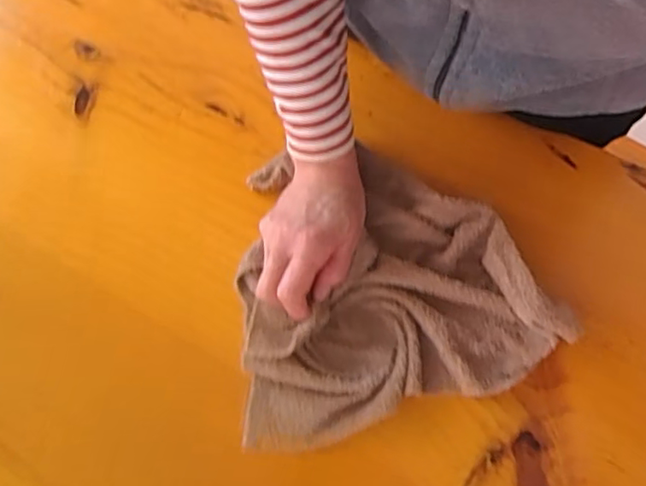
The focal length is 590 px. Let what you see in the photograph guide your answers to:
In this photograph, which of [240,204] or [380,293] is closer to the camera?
[380,293]

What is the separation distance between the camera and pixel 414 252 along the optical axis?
0.522m

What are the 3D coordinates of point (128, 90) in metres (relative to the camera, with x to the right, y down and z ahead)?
(-0.197, -0.155, 0.602)

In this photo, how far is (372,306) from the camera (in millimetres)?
499

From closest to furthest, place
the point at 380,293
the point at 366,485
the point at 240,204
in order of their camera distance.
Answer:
the point at 366,485
the point at 380,293
the point at 240,204

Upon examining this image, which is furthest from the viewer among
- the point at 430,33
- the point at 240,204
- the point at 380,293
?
the point at 240,204

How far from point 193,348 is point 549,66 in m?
0.348

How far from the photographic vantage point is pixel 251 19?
0.423 m

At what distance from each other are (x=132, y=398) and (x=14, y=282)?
15.5 cm

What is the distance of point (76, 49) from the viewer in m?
0.629

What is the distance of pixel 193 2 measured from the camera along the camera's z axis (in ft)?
2.129

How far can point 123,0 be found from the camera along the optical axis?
2.160 feet

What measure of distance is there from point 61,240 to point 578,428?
0.471m

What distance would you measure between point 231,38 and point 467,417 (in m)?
0.440

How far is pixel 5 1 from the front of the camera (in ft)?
2.188

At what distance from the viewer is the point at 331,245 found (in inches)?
18.27

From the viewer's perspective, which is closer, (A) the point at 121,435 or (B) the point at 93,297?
(A) the point at 121,435

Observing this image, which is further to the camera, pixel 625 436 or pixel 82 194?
pixel 82 194

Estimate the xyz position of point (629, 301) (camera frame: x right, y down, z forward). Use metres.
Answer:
(0.258, 0.049, 0.499)

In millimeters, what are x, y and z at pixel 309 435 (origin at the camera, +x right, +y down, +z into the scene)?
(-10, 150, 461)

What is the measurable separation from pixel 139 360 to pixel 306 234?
0.184 m

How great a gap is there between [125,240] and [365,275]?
0.227 m

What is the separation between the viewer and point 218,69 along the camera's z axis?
0.608 metres
